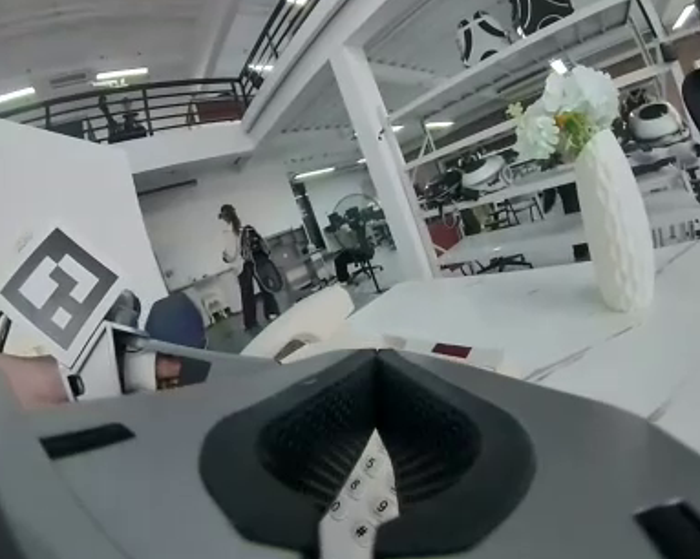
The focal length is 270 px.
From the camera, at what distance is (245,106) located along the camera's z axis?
382.4 cm

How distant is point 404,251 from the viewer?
7.655ft

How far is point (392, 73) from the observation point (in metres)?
2.811

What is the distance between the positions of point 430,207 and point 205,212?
13.443ft

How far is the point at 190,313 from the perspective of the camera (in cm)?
196.7

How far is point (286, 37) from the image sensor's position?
2709 mm

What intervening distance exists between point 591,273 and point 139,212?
264.5 cm

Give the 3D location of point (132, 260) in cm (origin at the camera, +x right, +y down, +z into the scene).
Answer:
(-168.1, -7.0, 187.4)

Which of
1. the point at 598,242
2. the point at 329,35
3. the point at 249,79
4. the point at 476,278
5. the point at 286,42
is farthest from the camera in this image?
the point at 249,79

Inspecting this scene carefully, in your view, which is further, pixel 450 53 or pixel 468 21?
pixel 450 53

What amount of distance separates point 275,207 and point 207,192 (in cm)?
132.3

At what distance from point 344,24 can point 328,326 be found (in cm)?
252.8

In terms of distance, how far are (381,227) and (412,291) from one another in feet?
19.700

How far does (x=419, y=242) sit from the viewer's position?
7.419 ft

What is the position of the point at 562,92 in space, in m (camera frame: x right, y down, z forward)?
(0.202, -0.169, 0.173)

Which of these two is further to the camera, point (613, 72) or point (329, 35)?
point (613, 72)

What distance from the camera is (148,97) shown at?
3004mm

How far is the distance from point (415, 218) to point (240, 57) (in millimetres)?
7329

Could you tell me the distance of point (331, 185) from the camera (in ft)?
20.847

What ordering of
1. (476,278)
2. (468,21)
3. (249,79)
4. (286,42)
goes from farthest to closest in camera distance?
(249,79), (286,42), (468,21), (476,278)

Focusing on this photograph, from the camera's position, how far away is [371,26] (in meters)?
1.591

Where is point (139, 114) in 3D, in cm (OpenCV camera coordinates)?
(-326.2, -226.0, 313.0)

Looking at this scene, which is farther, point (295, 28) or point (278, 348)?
point (295, 28)
